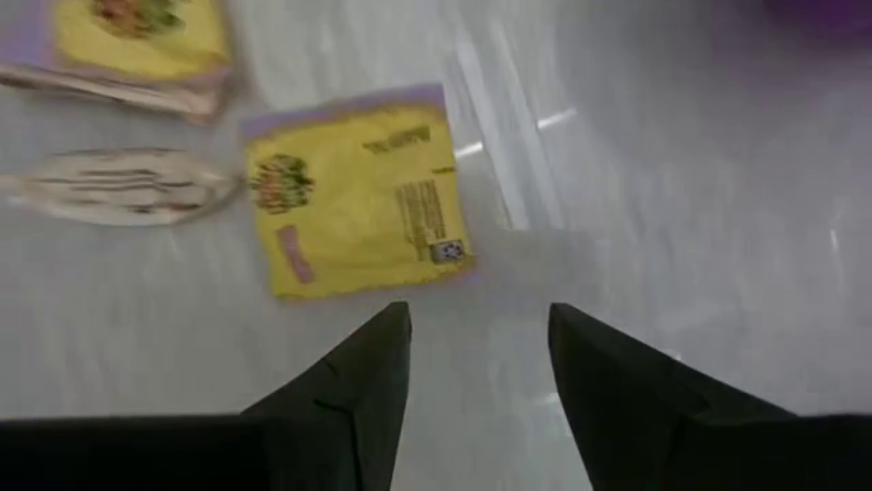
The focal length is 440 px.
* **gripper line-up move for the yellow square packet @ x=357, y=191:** Left: 4 centimeters; up: 2 centimeters
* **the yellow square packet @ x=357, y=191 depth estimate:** 17 centimeters
